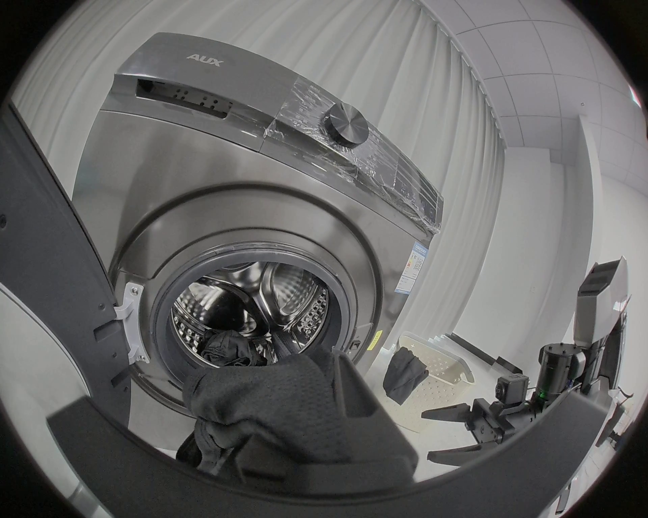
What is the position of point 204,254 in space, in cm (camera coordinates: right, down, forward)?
(-13.4, -0.5, 17.5)

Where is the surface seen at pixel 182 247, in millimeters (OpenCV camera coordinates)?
(-160, -13, 165)

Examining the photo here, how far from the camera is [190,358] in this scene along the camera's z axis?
247 millimetres

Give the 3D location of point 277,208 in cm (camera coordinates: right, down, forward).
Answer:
(-5.5, -6.1, 20.1)

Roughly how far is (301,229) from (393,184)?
15.8 cm

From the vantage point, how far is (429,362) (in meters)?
0.751

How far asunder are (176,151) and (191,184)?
3.9 centimetres

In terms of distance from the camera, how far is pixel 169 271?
6.35 inches

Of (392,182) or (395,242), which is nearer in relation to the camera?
(392,182)

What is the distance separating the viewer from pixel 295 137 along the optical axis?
170 millimetres

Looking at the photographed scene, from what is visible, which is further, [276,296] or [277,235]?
[276,296]

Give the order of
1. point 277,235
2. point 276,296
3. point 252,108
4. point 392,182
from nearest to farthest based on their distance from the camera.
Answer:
point 252,108 < point 277,235 < point 392,182 < point 276,296

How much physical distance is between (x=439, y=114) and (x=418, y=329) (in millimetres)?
1633

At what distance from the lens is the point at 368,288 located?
1.022 ft

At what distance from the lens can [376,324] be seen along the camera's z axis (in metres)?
0.348

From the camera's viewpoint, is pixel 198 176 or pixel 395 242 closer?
pixel 198 176

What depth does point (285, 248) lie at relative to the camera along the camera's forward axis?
0.217 metres

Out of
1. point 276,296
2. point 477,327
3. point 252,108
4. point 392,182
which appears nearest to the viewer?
point 252,108

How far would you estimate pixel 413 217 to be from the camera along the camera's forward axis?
11.63 inches

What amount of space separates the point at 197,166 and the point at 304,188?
4.73 inches

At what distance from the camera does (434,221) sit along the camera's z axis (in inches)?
12.73

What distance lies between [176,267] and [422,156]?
1.115 metres

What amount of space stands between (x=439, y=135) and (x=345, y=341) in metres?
1.255
